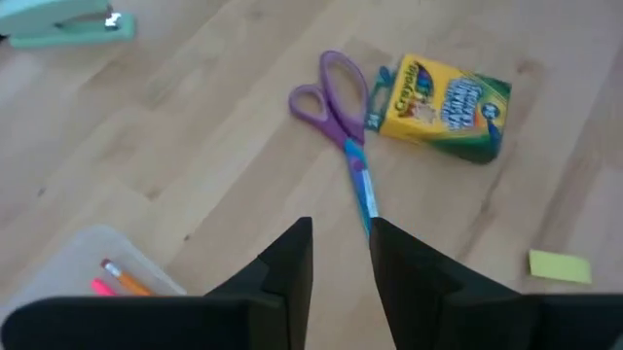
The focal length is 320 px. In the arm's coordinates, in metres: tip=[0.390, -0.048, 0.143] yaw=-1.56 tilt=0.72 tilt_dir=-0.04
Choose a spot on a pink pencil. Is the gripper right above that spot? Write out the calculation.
Pink pencil: pixel (100, 287)
Where the gripper would land: (319, 270)
Error right in the image ~ -0.168 m
Error up in the image ~ -0.013 m
Image right, in the arm's axes = (cos(yaw), sin(yaw)) = (cos(-1.56), sin(-1.56)) = (0.011, -1.000)
Image up, in the arm's axes = (-sin(yaw), cos(yaw)) = (1.000, 0.011)
Move = error right * image right + error up * image up = -0.168 * (0.011, -1.000) + (-0.013) * (1.000, 0.011) = (-0.015, 0.168) m
New position = tip + move = (0.390, -0.048) + (-0.015, 0.168) = (0.375, 0.120) m
Length of the move = sqrt((-0.015)**2 + 0.168**2) = 0.169 m
Lined up (within 0.02 m)? 0.169 >= 0.02, so no
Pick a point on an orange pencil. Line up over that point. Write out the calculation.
Orange pencil: pixel (124, 277)
Where the gripper would land: (319, 270)
Error right in the image ~ -0.153 m
Error up in the image ~ -0.005 m
Image right, in the arm's axes = (cos(yaw), sin(yaw)) = (cos(-1.56), sin(-1.56)) = (0.011, -1.000)
Image up, in the arm's axes = (-sin(yaw), cos(yaw)) = (1.000, 0.011)
Move = error right * image right + error up * image up = -0.153 * (0.011, -1.000) + (-0.005) * (1.000, 0.011) = (-0.007, 0.153) m
New position = tip + move = (0.390, -0.048) + (-0.007, 0.153) = (0.383, 0.105) m
Length of the move = sqrt((-0.007)**2 + 0.153**2) = 0.153 m
Lined up to begin with (within 0.02 m)? 0.153 >= 0.02, so no
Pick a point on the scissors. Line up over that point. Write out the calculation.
Scissors: pixel (338, 122)
Where the gripper would land: (319, 270)
Error right in the image ~ 0.017 m
Error up in the image ~ 0.129 m
Image right, in the arm's axes = (cos(yaw), sin(yaw)) = (cos(-1.56), sin(-1.56)) = (0.011, -1.000)
Image up, in the arm's axes = (-sin(yaw), cos(yaw)) = (1.000, 0.011)
Move = error right * image right + error up * image up = 0.017 * (0.011, -1.000) + 0.129 * (1.000, 0.011) = (0.129, -0.016) m
New position = tip + move = (0.390, -0.048) + (0.129, -0.016) = (0.519, -0.064) m
Length of the move = sqrt(0.129**2 + (-0.016)**2) = 0.130 m
Lined up to begin with (within 0.02 m)? 0.130 >= 0.02, so no
